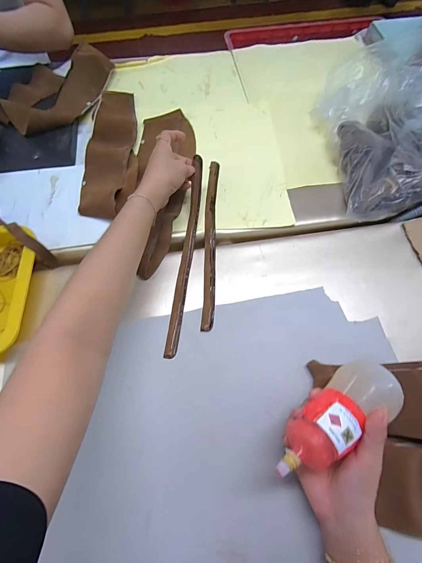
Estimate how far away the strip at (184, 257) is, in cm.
45.0
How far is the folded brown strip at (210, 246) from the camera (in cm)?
48.6
